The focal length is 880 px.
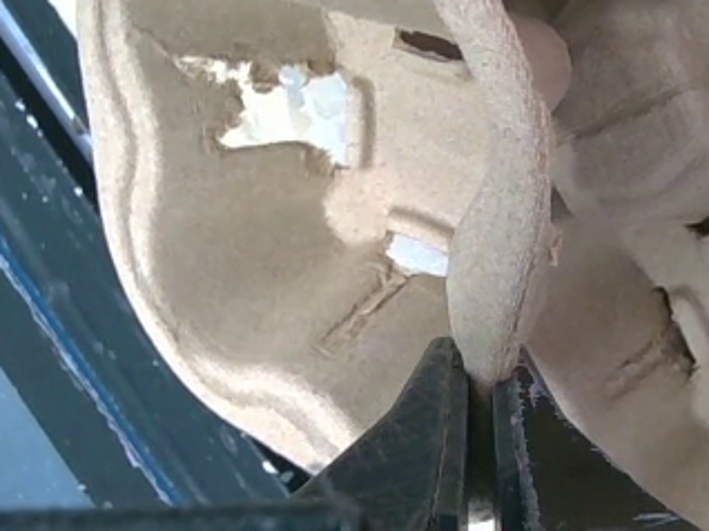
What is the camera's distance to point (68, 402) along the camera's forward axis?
15.62 inches

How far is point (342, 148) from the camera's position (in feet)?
0.61

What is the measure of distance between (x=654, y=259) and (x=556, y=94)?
48 mm

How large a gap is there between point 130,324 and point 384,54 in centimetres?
21.6

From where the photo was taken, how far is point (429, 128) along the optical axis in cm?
17.5

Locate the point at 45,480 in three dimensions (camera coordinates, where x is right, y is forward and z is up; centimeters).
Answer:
(-14.1, 43.2, -9.9)

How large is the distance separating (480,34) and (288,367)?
0.260ft

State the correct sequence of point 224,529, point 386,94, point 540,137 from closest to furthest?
1. point 224,529
2. point 540,137
3. point 386,94

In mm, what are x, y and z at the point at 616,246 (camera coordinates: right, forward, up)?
(53, 173, 4)

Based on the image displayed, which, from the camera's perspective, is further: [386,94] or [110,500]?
[110,500]

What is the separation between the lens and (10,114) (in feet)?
1.18

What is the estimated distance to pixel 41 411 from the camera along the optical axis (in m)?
0.41

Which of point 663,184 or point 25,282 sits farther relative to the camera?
point 25,282

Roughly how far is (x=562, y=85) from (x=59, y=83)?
24.1 centimetres

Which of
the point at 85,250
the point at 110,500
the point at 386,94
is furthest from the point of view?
the point at 110,500

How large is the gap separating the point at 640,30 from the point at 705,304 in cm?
6.5

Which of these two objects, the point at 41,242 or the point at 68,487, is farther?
the point at 68,487

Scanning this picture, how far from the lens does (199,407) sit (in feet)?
1.15

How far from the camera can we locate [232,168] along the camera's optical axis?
17.9 centimetres

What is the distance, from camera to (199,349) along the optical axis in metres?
0.17

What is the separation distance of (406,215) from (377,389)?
0.04 meters

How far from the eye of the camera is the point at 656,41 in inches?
5.75

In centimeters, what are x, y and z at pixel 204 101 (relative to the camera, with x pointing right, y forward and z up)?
(-2.8, 17.2, 3.1)
